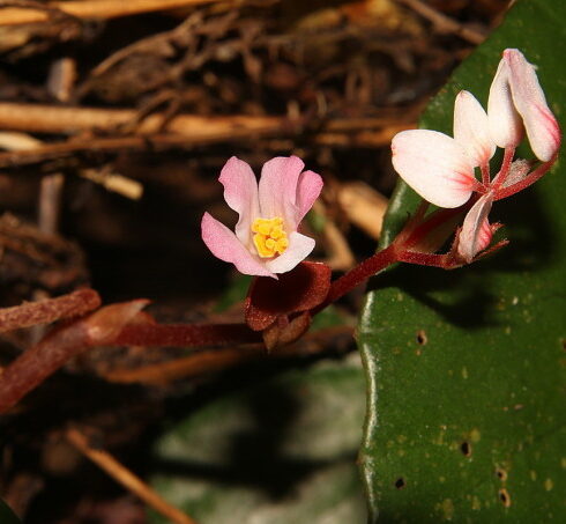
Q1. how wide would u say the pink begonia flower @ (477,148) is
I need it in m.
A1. The pink begonia flower @ (477,148): about 0.019 meters.

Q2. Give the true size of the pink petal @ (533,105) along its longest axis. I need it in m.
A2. 0.014 meters end to end.

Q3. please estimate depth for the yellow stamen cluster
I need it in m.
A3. 0.153 meters from the camera.

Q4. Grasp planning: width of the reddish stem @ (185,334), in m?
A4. Looks like 0.003 meters.

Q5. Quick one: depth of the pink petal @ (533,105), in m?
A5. That's 0.139 meters.

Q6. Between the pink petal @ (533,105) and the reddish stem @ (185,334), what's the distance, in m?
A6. Looks like 0.058 meters.

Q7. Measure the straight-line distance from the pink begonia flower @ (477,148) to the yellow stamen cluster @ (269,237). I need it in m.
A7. ~0.029 meters

